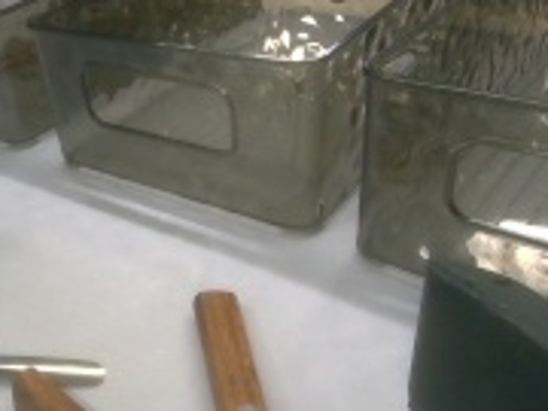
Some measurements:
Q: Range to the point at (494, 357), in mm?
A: 87 mm
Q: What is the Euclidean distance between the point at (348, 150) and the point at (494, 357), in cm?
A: 20.8 cm
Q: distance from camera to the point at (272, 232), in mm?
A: 290 mm
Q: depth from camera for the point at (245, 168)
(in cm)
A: 28.1 cm
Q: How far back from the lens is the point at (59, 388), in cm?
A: 19.6 cm
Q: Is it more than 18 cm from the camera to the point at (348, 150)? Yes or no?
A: yes
